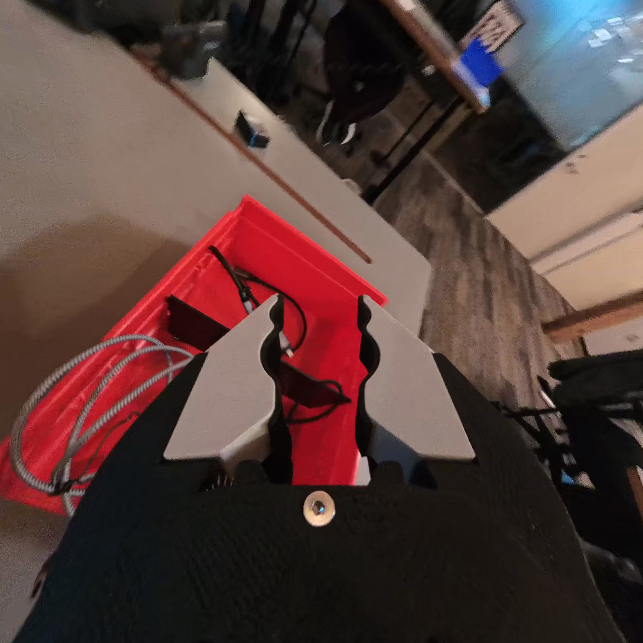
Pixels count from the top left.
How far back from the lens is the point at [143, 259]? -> 31.1 centimeters
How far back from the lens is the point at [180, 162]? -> 39.5 centimeters
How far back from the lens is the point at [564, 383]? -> 157.2 centimeters
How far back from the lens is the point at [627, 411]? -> 128.7 centimeters
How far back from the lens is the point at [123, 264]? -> 29.6 centimeters
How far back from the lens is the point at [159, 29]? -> 47.5 centimeters
